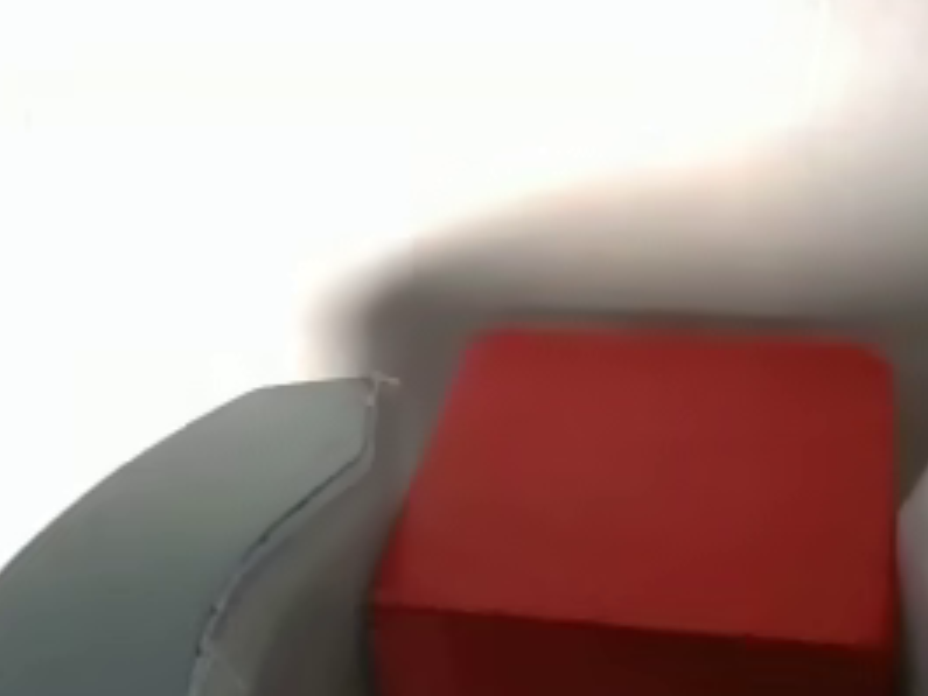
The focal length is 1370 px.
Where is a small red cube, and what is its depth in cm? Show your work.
Location: (639, 603)
Opposite edges: (369, 627), (898, 627)
Size in the image = 898 - 369 = 529 px
True size ≈ 3.9 cm
Distance from the camera = focal length * true size / size in the image = 1370 * 3.9 / 529 = 10.1 cm
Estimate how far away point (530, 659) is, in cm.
10.4
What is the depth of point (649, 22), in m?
0.12
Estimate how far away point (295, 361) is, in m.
0.15
